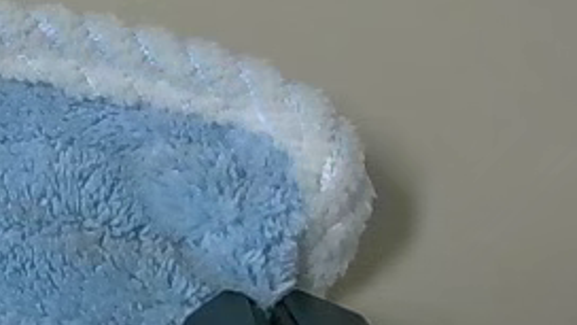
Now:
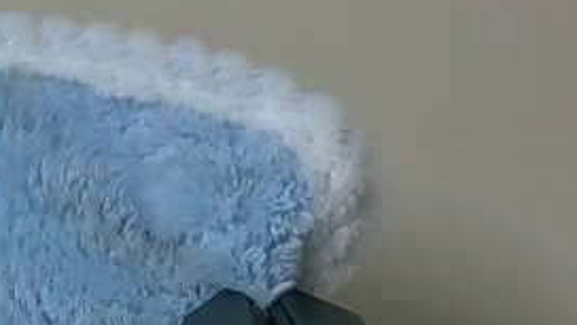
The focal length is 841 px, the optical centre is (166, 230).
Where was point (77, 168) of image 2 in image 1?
moved
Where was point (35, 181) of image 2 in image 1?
moved
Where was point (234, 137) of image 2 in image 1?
moved
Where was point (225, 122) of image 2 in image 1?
moved
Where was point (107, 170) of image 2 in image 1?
moved
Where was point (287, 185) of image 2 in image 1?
moved
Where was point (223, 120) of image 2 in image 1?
moved
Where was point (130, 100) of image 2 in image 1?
moved
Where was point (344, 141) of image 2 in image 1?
moved
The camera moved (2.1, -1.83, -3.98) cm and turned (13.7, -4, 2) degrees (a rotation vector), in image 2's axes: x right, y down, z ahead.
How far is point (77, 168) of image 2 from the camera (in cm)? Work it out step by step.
Same point in image 1: it moved, so can't triangulate
Depth by eye ≈ 10.5 cm
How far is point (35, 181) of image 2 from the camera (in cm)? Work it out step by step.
Same point in image 1: it moved, so can't triangulate
Depth by eye ≈ 10.5 cm
